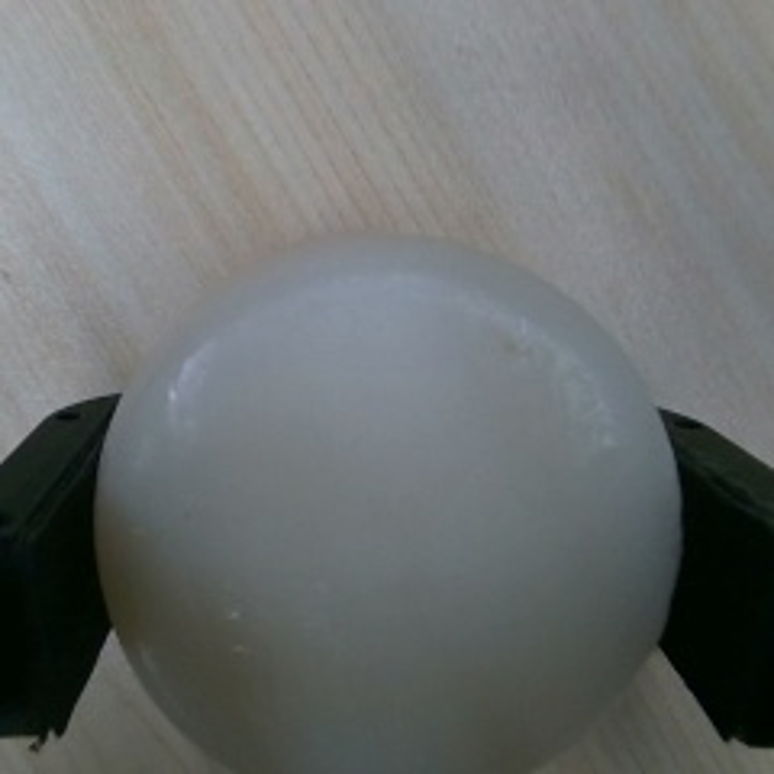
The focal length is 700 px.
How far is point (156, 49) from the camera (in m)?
0.103
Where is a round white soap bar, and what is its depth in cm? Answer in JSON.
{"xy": [388, 498], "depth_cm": 6.8}
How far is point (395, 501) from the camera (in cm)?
6.8
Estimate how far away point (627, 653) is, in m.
0.074
